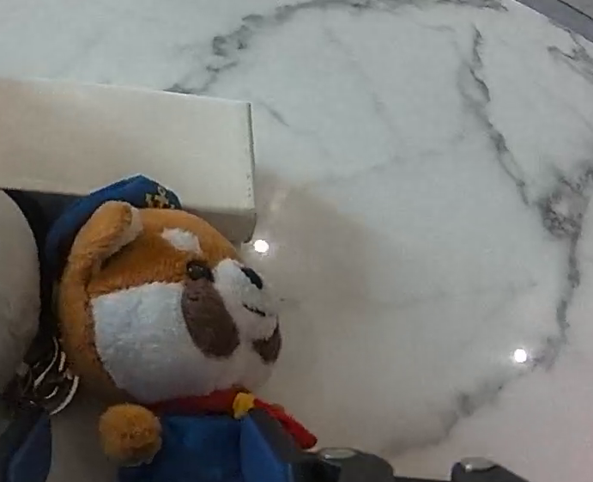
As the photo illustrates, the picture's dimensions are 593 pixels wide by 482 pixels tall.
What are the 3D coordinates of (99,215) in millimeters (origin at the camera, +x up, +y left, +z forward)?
(7, 54, 172)

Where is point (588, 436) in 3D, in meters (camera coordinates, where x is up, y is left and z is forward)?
(-0.082, -0.134, 0.257)

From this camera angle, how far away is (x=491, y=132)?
14.08 inches

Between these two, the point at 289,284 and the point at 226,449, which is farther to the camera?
the point at 289,284

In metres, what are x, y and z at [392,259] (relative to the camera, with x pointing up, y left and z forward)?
(-0.008, -0.042, 0.279)

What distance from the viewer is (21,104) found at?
0.23m

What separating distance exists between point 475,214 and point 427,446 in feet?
0.41

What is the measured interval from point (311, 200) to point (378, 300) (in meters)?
0.05

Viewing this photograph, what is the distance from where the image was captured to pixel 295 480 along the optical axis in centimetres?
9.0

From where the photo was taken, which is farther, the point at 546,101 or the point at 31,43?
the point at 546,101

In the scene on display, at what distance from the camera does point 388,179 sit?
0.31 m

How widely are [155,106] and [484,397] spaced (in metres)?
0.18

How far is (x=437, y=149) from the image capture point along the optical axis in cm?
33.2

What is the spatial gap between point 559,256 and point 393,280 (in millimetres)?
106

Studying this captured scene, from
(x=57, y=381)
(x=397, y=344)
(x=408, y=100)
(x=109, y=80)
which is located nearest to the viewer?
(x=57, y=381)

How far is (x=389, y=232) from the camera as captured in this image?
287mm

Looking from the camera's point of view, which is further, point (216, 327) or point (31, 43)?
point (31, 43)

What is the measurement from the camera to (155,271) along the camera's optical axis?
166 millimetres

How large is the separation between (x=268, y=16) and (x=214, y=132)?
0.476 ft

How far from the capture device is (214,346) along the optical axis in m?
0.16

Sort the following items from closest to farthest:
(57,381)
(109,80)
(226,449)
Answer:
(226,449)
(57,381)
(109,80)

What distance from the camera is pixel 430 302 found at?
0.27m

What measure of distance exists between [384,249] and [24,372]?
0.524 ft
